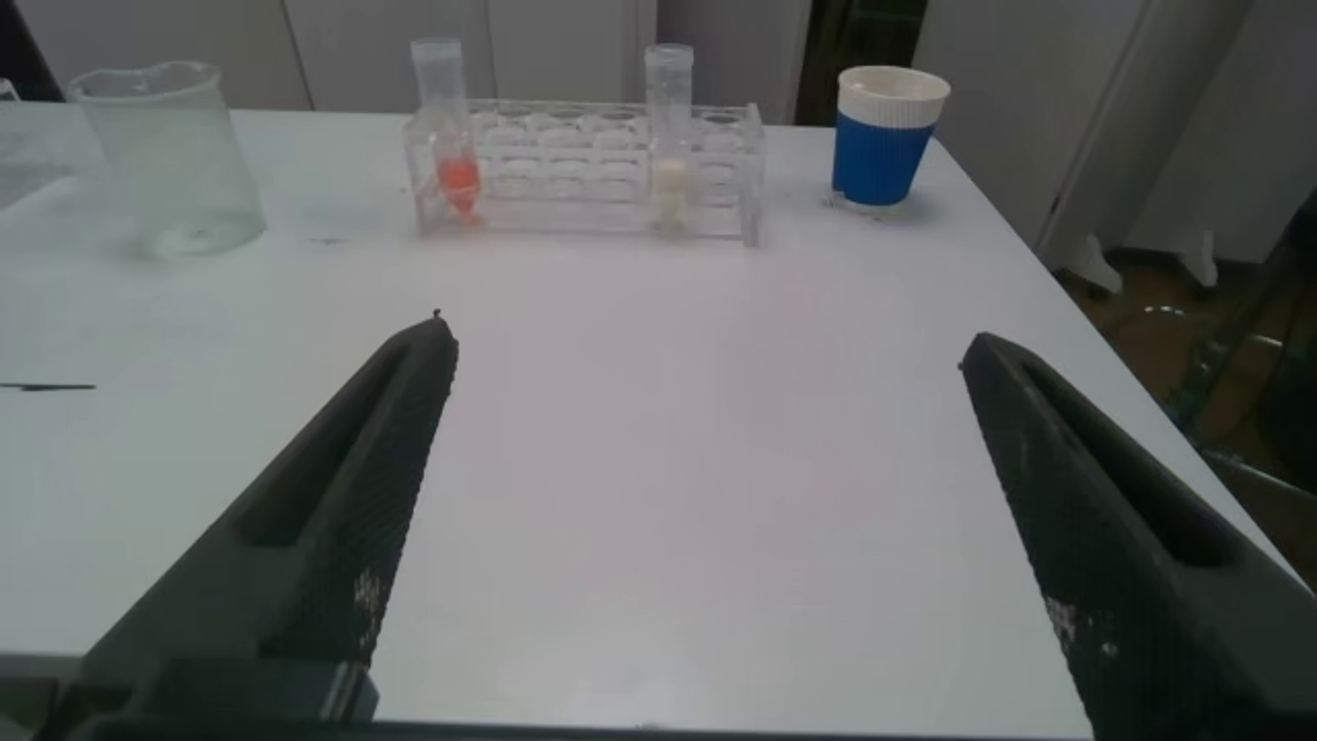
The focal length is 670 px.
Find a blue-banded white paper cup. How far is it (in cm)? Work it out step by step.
Pixel: (894, 95)
Edge pixels: (885, 204), (896, 69)
Apparent size = √((896 − 885)² + (204 − 69)²) = 135 px
True size ≈ 9.5 cm
Depth = focal length × true size ÷ apparent size = 670 × 9.5 ÷ 135 = 47.1 cm
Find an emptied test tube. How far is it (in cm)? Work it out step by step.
Pixel: (669, 58)
Edge pixels: (668, 44), (668, 227)
Apparent size = 227 − 44 = 183 px
True size ≈ 11.6 cm
Depth = focal length × true size ÷ apparent size = 670 × 11.6 ÷ 183 = 42.5 cm
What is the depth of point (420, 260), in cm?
44.6
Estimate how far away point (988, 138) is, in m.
1.464
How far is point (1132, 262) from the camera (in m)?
1.765
